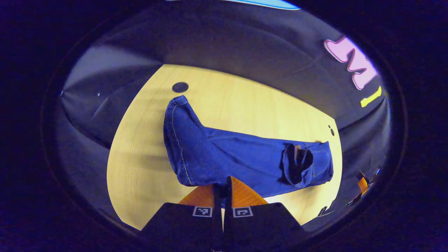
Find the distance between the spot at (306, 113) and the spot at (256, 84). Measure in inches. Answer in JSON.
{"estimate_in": 11.4}
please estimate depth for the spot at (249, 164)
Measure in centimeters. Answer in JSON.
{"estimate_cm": 25.8}
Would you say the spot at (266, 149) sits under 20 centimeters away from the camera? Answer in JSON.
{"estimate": false}
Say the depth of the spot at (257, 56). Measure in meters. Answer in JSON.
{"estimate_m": 0.238}
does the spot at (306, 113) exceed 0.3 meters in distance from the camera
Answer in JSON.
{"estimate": true}
